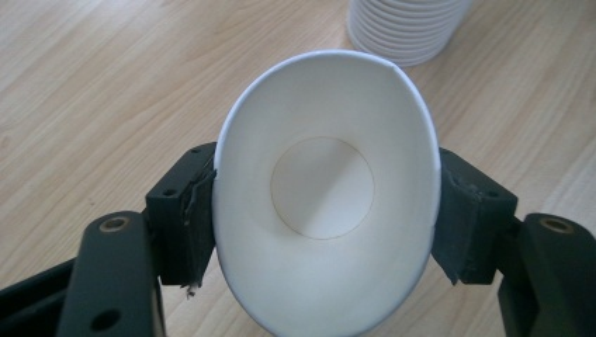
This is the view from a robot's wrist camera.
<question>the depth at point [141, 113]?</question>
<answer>0.216 m.</answer>
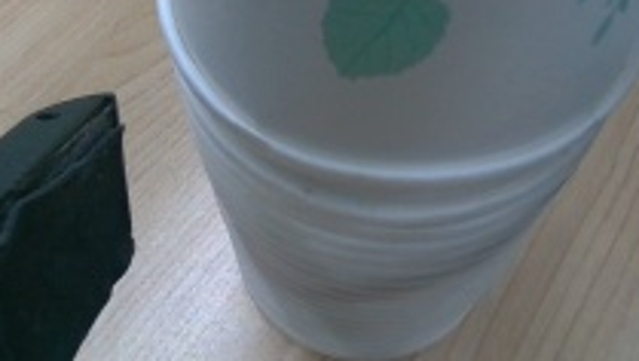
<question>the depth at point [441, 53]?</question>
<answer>0.067 m.</answer>
